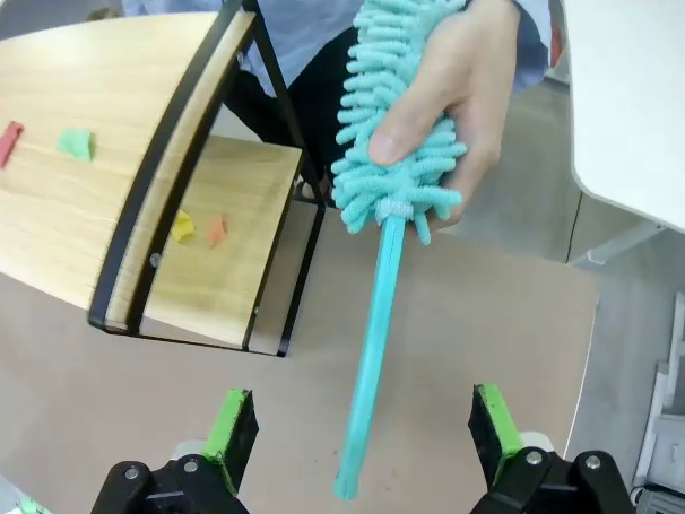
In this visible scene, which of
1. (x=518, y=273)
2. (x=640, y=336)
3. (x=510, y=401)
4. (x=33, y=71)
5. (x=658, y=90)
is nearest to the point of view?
(x=33, y=71)

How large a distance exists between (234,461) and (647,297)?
1.846m

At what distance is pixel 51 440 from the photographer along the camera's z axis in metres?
0.485

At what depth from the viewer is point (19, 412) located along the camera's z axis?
498 mm

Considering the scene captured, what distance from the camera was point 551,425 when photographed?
1.497ft

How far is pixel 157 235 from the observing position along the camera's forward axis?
0.188 m

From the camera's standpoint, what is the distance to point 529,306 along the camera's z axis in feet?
1.638

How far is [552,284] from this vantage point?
50.5cm

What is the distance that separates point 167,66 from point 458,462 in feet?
1.684

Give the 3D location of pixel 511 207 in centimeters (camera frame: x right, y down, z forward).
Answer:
(66.3, -19.8, 149.7)

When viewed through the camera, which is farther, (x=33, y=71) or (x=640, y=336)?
(x=640, y=336)

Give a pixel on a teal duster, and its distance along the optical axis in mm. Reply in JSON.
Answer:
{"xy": [386, 207], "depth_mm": 192}

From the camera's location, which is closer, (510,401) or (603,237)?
(510,401)

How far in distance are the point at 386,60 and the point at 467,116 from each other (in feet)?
0.181

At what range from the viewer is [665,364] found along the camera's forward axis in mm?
1303

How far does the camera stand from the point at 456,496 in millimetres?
442

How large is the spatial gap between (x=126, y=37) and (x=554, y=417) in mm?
608

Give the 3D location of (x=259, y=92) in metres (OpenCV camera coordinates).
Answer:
(-0.147, -0.294, 0.674)
